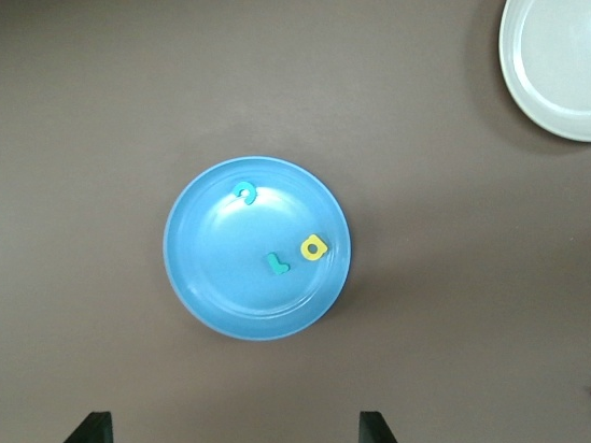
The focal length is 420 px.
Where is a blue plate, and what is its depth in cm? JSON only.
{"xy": [256, 246], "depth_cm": 45.7}
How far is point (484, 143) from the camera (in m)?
0.42
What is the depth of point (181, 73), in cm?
43.0
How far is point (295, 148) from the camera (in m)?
0.44
